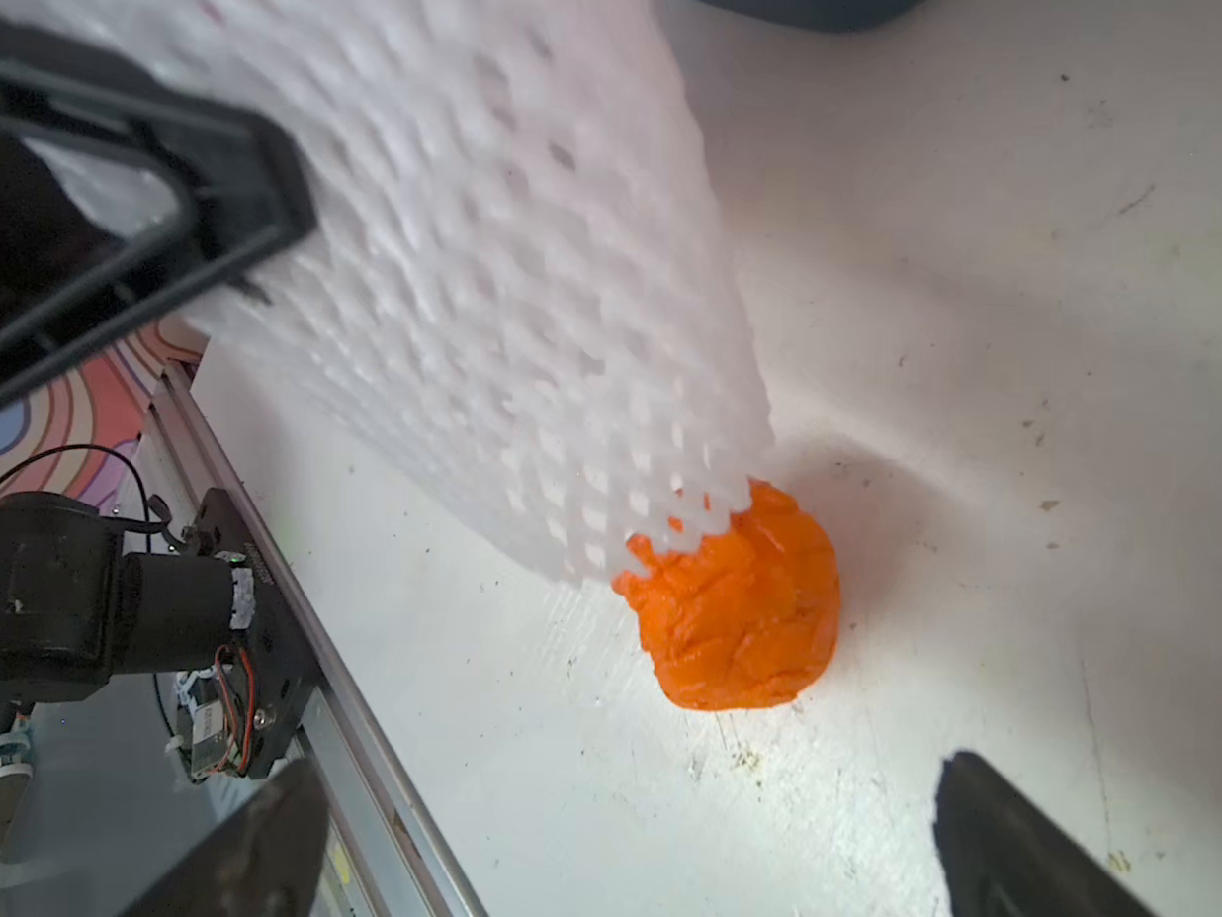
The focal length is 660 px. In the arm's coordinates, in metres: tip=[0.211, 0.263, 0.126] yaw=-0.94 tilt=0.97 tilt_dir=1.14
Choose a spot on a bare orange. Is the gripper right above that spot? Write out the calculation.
Bare orange: pixel (733, 612)
Going straight down, the gripper lands at: (886, 732)
Gap right in the picture ≈ -0.015 m
Gap up in the picture ≈ 0.027 m
Picture right, in the arm's axes = (cos(yaw), sin(yaw)) = (cos(-0.94), sin(-0.94)) = (0.590, -0.808)
Picture up, in the arm's axes = (-sin(yaw), cos(yaw)) = (0.808, 0.590)
Move = gap right × picture right + gap up × picture up = -0.015 × (0.590, -0.808) + 0.027 × (0.808, 0.590) = (0.013, 0.028) m
Target = tip + move = (0.211, 0.263) + (0.013, 0.028) = (0.224, 0.291) m
Distance to move = √(0.013² + 0.028²) = 0.031 m
Lined up (within 0.02 m)? 0.031 ≥ 0.02, so no
